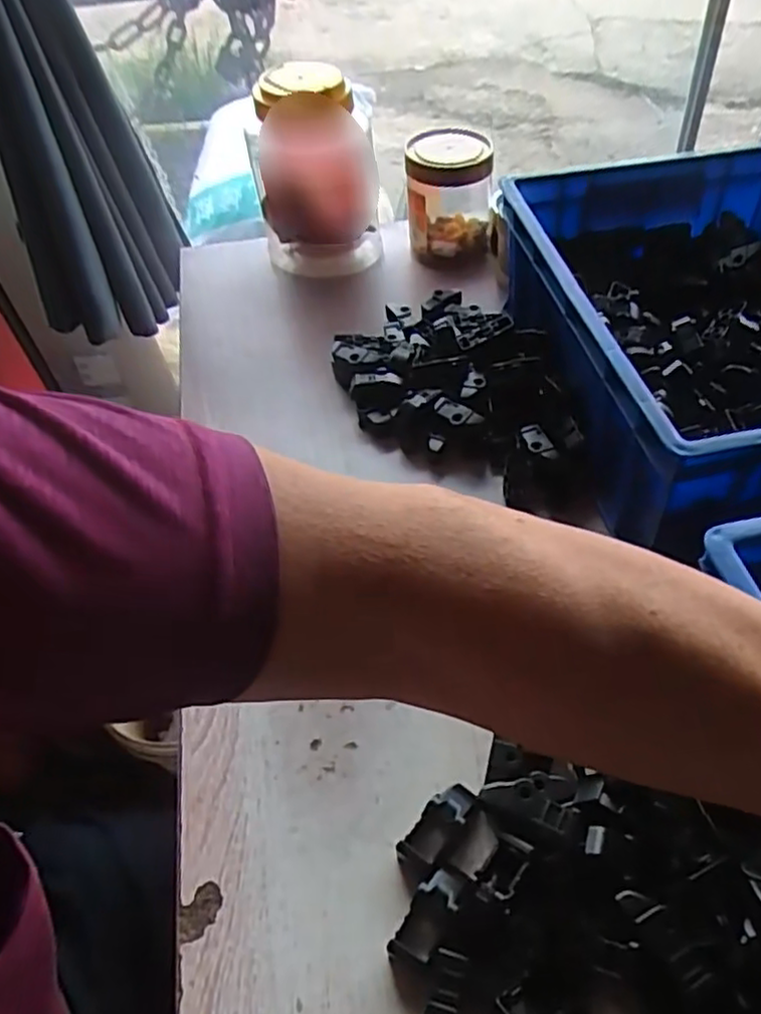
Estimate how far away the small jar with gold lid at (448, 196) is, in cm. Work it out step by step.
Edge pixels: (446, 127), (454, 263)
Real span ≈ 13.5 cm
Span in pixels = √((454 - 446)² + (263 - 127)²) = 136 px
Focal length ≈ 680 px
Depth = focal length · real span / span in pixels = 680 · 13.5 / 136 = 67.5 cm
